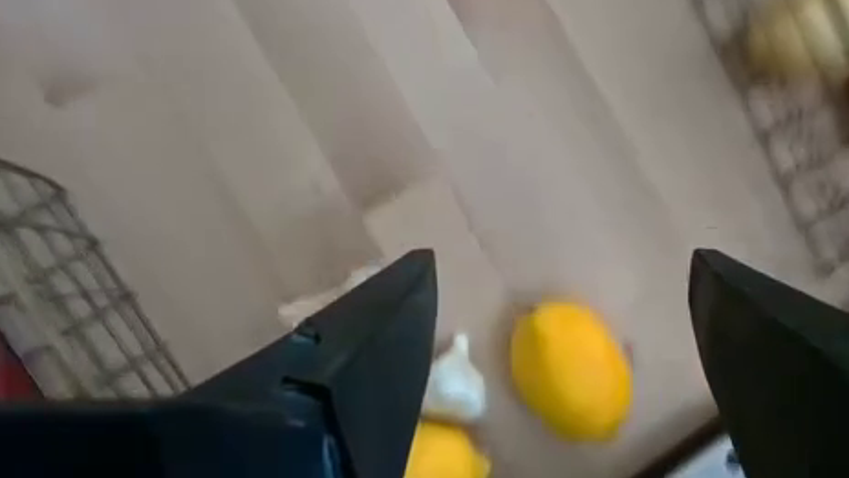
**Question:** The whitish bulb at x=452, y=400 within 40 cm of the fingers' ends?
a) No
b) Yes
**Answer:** b)

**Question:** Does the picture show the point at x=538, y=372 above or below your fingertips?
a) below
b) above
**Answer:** a)

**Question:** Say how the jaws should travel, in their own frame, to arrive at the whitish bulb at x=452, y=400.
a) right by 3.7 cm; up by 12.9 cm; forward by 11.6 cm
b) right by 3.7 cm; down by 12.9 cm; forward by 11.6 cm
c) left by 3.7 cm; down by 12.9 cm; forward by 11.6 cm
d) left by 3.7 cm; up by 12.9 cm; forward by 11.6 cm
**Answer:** c)

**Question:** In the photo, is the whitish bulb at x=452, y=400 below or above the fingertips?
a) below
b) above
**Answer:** a)

